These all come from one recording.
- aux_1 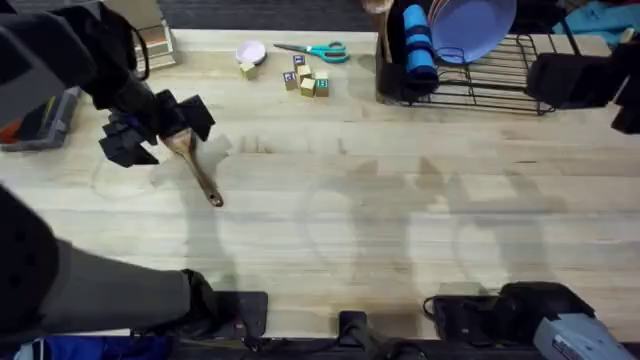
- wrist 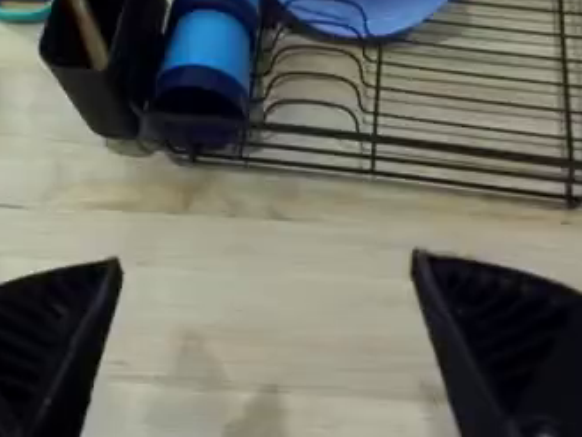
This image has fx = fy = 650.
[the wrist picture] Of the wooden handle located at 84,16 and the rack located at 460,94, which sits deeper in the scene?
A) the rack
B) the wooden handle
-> A)
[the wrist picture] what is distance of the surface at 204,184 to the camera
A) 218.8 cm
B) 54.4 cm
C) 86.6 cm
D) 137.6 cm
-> B)
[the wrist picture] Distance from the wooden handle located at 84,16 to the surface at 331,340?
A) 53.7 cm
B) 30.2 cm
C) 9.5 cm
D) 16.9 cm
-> B)
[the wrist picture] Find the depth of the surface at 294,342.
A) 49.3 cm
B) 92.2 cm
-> A)
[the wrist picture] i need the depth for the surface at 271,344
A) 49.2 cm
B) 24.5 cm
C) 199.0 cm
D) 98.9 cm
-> A)
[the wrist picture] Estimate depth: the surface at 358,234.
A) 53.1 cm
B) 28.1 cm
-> A)
